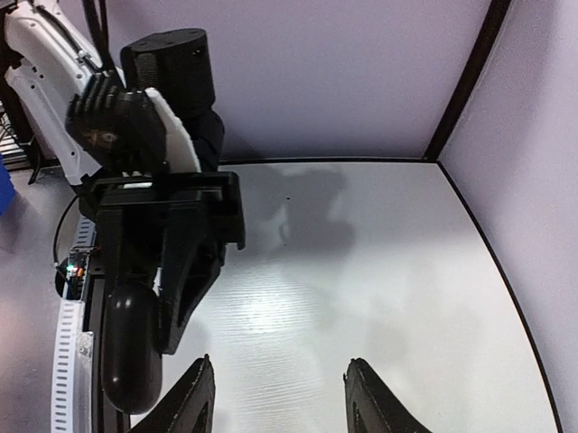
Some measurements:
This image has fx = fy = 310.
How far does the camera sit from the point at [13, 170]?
0.571m
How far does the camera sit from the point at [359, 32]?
0.518m
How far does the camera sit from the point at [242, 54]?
0.521m
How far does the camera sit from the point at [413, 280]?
0.516m
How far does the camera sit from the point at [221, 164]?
0.671m
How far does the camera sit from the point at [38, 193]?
0.539m
